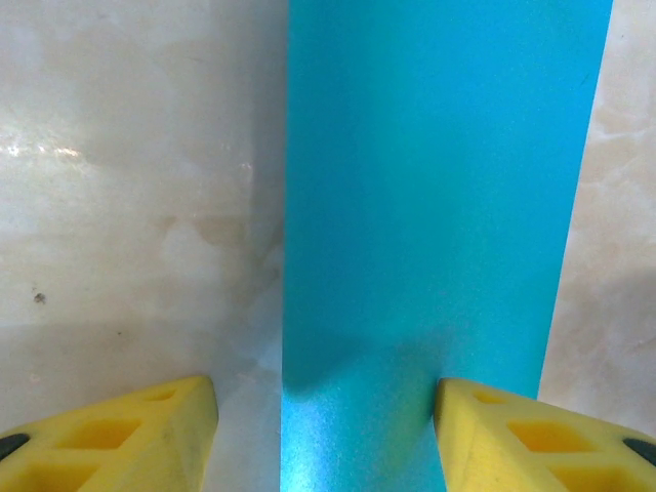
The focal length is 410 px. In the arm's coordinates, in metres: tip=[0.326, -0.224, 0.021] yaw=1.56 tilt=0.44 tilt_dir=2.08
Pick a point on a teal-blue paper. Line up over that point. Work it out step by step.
Teal-blue paper: pixel (441, 112)
Spot straight below the gripper: (319, 388)
Gap right in the picture ≈ 0.029 m
Gap up in the picture ≈ 0.064 m
Picture right, in the arm's axes = (cos(yaw), sin(yaw)) = (cos(1.56), sin(1.56)) = (0.011, 1.000)
Picture up, in the arm's axes = (-sin(yaw), cos(yaw)) = (-1.000, 0.011)
Move = gap right × picture right + gap up × picture up = 0.029 × (0.011, 1.000) + 0.064 × (-1.000, 0.011) = (-0.064, 0.030) m
New position = tip + move = (0.326, -0.224) + (-0.064, 0.030) = (0.262, -0.194) m
Distance to move = √((-0.064)² + 0.030²) = 0.071 m
Already lined up (within 0.02 m)? 0.071 ≥ 0.02, so no
